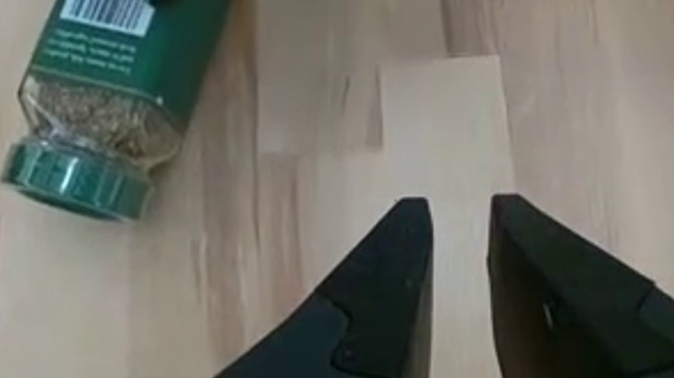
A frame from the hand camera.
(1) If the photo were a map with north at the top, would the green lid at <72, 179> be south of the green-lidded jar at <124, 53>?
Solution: yes
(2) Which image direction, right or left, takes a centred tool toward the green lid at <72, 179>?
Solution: left
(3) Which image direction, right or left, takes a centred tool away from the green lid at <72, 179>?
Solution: right
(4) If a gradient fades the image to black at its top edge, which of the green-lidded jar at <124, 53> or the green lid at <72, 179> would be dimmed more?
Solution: the green-lidded jar
